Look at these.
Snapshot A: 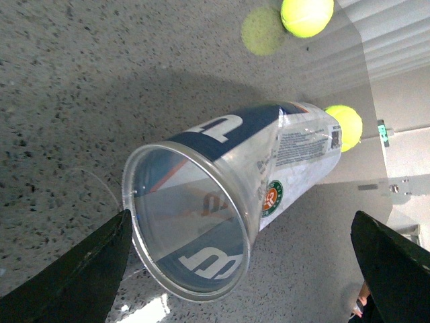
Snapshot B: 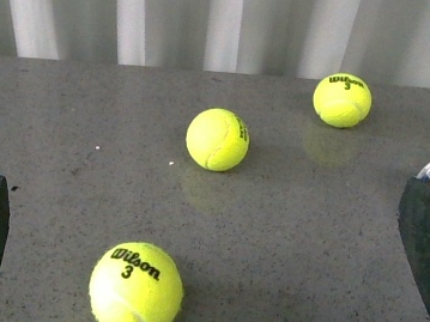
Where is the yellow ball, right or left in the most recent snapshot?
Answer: left
